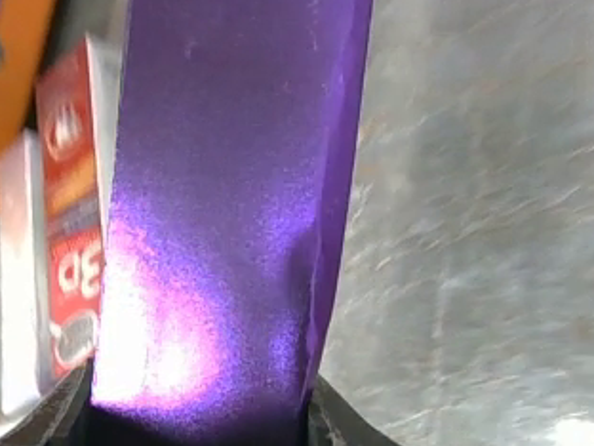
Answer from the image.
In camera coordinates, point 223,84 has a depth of twelve centimetres.
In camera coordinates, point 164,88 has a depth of twelve centimetres.
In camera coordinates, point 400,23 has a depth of thirty-five centimetres.
